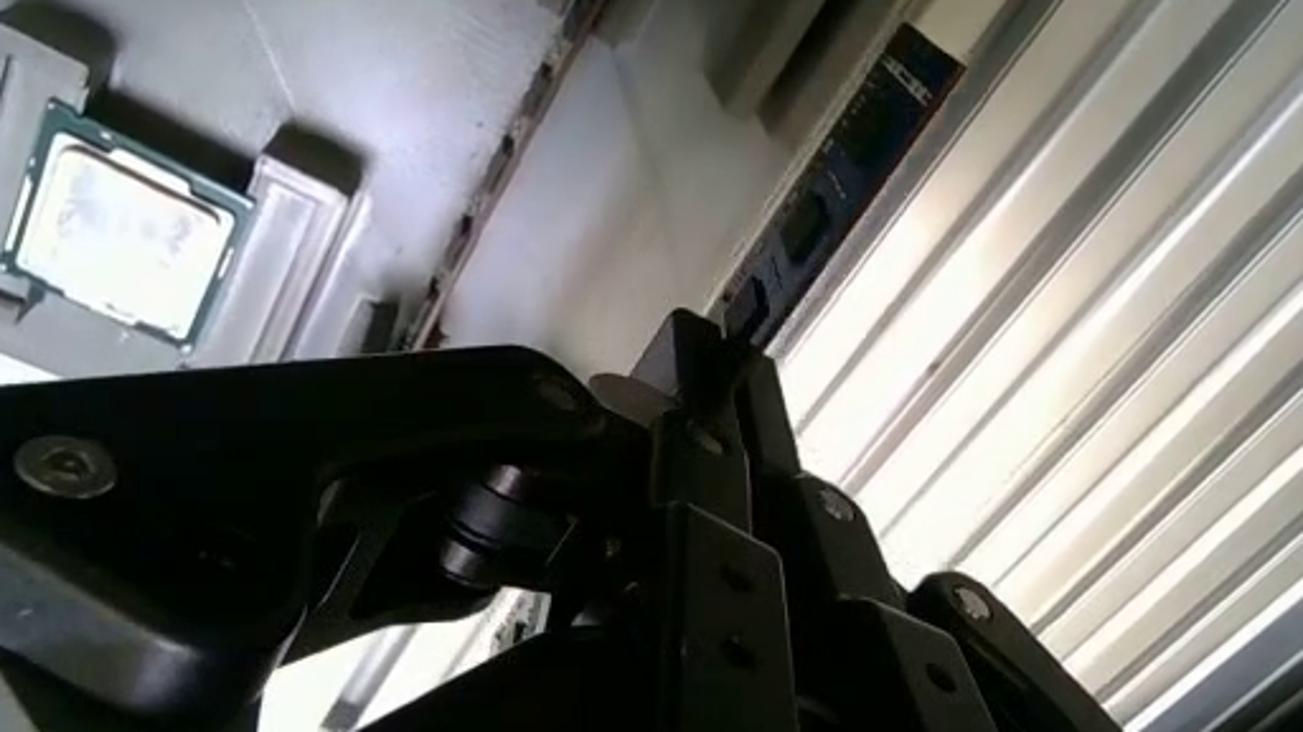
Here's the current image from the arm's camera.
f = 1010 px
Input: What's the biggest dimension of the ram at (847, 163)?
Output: About 4.9 centimetres.
